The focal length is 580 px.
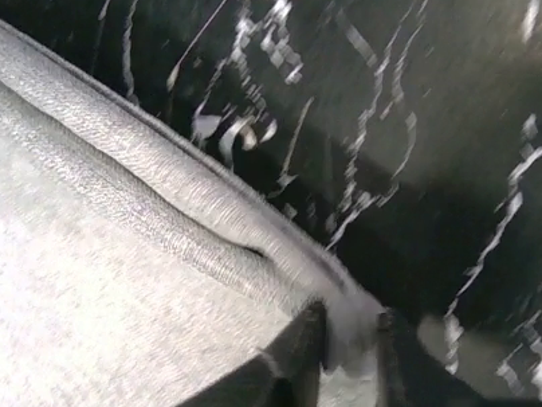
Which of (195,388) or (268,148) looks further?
(195,388)

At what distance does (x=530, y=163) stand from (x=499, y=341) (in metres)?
0.056

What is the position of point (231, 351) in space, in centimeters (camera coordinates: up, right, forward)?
(-5.4, -1.4, 21.3)

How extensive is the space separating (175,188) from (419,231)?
77 millimetres

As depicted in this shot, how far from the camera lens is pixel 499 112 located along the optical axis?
0.157 metres

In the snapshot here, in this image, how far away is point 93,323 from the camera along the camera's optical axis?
0.245 meters

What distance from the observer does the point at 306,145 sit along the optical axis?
0.188 meters

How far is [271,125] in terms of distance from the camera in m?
0.193

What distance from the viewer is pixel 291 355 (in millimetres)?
106

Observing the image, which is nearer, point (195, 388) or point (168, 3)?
point (168, 3)

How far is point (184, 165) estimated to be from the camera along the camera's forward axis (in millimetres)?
186

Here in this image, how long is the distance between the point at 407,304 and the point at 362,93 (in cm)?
6.7

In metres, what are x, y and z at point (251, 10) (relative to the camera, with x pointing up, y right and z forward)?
(0.059, -0.005, 0.188)

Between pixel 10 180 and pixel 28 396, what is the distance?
0.323ft

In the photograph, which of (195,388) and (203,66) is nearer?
(203,66)

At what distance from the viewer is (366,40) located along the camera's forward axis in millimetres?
172

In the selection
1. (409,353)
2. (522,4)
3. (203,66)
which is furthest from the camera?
(203,66)

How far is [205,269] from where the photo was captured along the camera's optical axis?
8.08 inches

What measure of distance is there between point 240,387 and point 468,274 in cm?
10.3

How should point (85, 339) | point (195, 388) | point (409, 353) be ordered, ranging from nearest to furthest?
point (409, 353) → point (195, 388) → point (85, 339)

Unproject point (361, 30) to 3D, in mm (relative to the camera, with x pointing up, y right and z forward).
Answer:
(50, 27, 172)

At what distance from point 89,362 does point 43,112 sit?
4.24 inches

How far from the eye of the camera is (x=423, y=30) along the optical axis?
0.164 meters
